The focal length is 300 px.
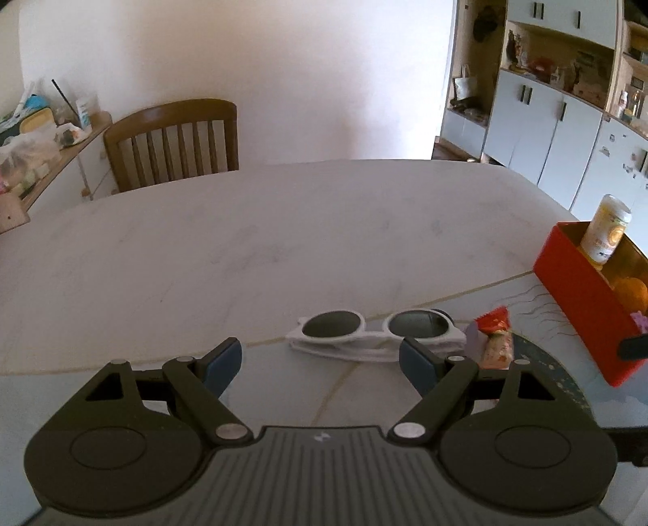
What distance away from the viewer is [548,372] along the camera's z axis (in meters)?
0.198

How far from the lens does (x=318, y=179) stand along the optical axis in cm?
41.7

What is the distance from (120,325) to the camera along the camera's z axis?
0.225m

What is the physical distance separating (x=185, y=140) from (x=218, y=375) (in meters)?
0.989

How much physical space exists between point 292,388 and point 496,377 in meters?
0.144

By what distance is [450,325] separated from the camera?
194mm

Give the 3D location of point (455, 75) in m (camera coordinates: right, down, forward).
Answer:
(1.302, -1.892, 2.285)

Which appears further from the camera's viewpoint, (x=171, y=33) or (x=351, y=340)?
(x=171, y=33)

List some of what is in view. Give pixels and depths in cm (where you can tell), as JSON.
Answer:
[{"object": "yellow-white bottle", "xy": [606, 230]}, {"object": "wooden chair", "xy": [174, 141], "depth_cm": 86.8}, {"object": "red box", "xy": [575, 299], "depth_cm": 23.0}]

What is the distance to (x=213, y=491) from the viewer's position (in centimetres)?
4.1

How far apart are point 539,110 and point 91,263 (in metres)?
2.514

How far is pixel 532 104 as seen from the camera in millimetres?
1581

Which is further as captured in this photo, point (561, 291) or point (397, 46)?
point (397, 46)

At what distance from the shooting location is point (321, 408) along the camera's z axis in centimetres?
18.7

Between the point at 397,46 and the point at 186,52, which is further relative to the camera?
the point at 397,46

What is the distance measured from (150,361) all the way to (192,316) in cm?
5.4

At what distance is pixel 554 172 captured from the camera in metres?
1.600

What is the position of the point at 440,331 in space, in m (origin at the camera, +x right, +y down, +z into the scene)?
(0.081, 0.041, 0.191)
